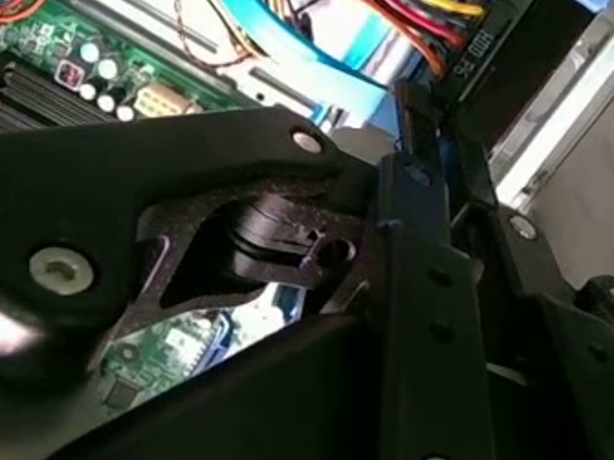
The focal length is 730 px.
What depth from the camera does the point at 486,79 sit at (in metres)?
0.158

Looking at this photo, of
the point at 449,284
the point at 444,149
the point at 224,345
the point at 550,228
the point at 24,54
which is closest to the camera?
the point at 449,284

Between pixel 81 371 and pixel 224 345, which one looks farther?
pixel 224 345

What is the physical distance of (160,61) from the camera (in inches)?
12.61

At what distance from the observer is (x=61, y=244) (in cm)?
7.6

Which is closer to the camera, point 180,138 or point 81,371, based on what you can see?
point 81,371

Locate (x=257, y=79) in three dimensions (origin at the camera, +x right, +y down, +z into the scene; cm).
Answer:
(-2.1, -6.7, 32.1)

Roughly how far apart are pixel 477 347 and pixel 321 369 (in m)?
0.018

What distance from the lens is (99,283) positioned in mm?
74

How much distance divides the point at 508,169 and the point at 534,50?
0.029m

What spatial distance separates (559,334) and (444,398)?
0.027 meters

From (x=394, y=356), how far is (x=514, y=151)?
0.102m

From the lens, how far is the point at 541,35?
0.152 m

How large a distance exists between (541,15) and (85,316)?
0.390 ft

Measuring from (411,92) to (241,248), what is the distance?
0.059m

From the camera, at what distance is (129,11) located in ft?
1.042

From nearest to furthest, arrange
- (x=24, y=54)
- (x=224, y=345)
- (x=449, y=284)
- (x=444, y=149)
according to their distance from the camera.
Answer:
(x=449, y=284) → (x=444, y=149) → (x=24, y=54) → (x=224, y=345)

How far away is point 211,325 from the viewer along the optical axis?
0.382 metres

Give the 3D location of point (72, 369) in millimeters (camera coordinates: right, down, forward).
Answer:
(-22, 13, 73)

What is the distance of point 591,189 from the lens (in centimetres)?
27.6

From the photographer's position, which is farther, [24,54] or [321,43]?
[24,54]

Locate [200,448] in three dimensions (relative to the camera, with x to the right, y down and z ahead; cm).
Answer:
(-1.0, 2.0, 6.9)

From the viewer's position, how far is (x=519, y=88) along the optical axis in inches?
6.22
